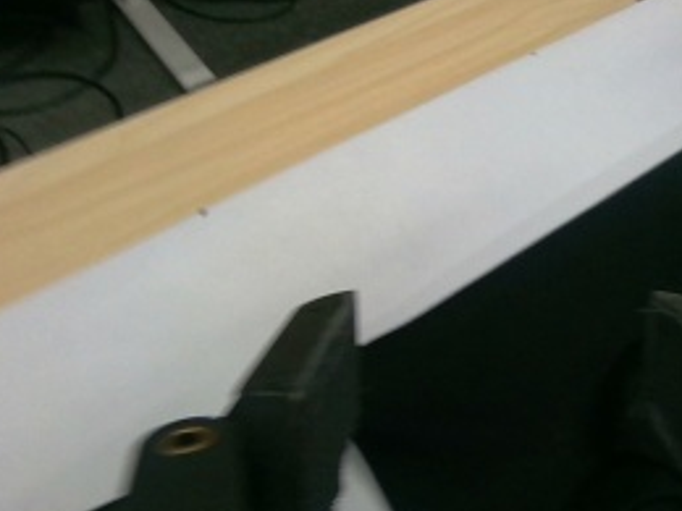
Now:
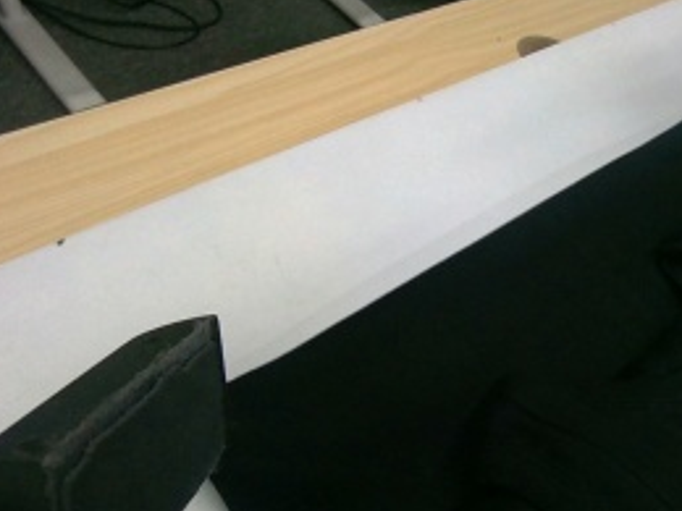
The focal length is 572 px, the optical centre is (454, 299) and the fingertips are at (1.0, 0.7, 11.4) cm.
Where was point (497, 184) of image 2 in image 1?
[618, 140]
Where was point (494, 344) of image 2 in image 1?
[624, 309]
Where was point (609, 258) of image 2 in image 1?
out of view
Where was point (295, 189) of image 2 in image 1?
[413, 154]
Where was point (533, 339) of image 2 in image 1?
[665, 303]
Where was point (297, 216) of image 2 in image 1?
[418, 180]
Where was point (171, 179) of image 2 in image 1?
[295, 148]
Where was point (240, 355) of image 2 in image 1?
[372, 319]
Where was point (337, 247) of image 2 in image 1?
[458, 211]
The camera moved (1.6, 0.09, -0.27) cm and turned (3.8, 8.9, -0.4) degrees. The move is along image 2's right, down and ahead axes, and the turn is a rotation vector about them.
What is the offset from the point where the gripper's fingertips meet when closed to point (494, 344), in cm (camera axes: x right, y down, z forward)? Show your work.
In image 1: (624, 309)
Lens distortion: small
Without the rotation = (624, 309) rotated by (-3.8, -8.9, 0.4) degrees = (531, 347)
Parallax in x = 531 - 494 = 37 px
Pixels from centre = 531 - 454 = 77 px
Depth = (focal length * move right - pixels from centre * move ahead) / parallax = (572 * 1.6 - 77 * (-0.27)) / 37 = (915.2 - (-20.79)) / 37 = 935.99 / 37 = 25.3 cm
Right of the camera = (x - centre x) * depth / focal length = (494 - 454) * 25.3 / 572 = 1.8 cm
Down from the camera = (y - centre y) * depth / focal length = (344 - 299) * 25.3 / 572 = 2.0 cm
Offset = (right, down, depth) - fingertips = (1.8, 2.0, 25.3) - (1.0, 0.7, 11.4) = (0.8, 1.3, 13.9) cm
Would closing now pinch that exact spot? no
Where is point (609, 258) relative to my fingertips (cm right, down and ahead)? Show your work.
In image 1: out of view, so can't triangulate
Depth ≈ 29.2 cm
Right of the camera = (x - centre x) * depth / focal length = (609 - 454) * 29.2 / 572 = 7.9 cm
Down from the camera = (y - centre y) * depth / focal length = (258 - 299) * 29.2 / 572 = -2.1 cm
Offset = (right, down, depth) - fingertips = (7.9, -2.1, 29.2) - (1.0, 0.7, 11.4) = (6.9, -2.8, 17.8) cm
Would closing now pinch that exact spot? no
